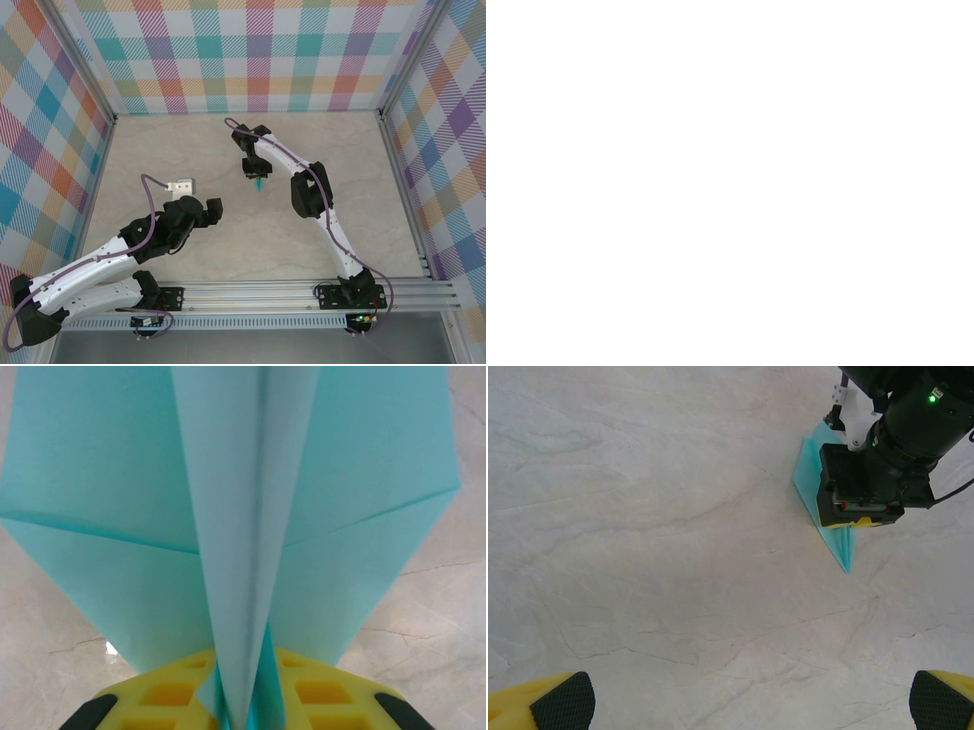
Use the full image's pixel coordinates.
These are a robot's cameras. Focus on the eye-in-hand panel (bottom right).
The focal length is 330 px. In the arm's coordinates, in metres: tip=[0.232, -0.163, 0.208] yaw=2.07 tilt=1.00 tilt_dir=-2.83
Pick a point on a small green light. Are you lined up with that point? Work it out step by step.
Small green light: pixel (932, 398)
Where the gripper would land if it went straight down: (681, 727)
Offset right in the picture ~ 0.121 m
Offset up in the picture ~ 0.179 m
Picture right, in the arm's axes = (cos(yaw), sin(yaw)) = (cos(2.07), sin(2.07)) = (-0.479, 0.878)
Picture up, in the arm's axes = (-sin(yaw), cos(yaw)) = (-0.878, -0.479)
Move = offset right * picture right + offset up * picture up = 0.121 * (-0.479, 0.878) + 0.179 * (-0.878, -0.479) = (-0.215, 0.020) m
Target = tip + move = (0.232, -0.163) + (-0.215, 0.020) = (0.017, -0.143) m
Length of the move = sqrt((-0.215)**2 + 0.020**2) = 0.216 m
Lined up (within 0.02 m)? 0.216 >= 0.02, so no
